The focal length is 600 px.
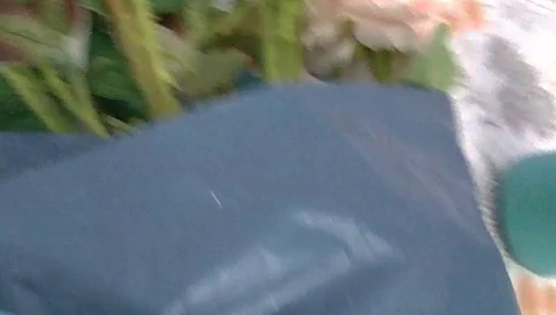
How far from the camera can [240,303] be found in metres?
0.171

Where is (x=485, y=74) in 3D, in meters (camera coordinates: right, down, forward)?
(0.167, -0.066, 0.544)

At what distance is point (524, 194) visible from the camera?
489 millimetres

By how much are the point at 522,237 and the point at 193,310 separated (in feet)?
1.251

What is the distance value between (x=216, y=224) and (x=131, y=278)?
0.029 meters

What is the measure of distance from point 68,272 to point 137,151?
3.9 centimetres

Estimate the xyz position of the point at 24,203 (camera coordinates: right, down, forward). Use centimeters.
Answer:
(-6.7, 1.2, 15.1)

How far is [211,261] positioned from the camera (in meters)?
0.169

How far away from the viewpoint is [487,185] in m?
0.504

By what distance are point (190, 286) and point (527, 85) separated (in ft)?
1.640

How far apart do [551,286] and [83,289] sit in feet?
1.583

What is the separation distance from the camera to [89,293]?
6.15 inches

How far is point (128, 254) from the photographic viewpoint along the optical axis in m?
0.162

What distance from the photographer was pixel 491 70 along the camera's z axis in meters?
0.551

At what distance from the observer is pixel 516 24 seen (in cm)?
60.4

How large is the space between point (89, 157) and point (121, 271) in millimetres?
33

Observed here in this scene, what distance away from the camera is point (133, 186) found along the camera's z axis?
167 millimetres

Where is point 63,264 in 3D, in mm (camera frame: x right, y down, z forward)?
(-58, 29, 155)
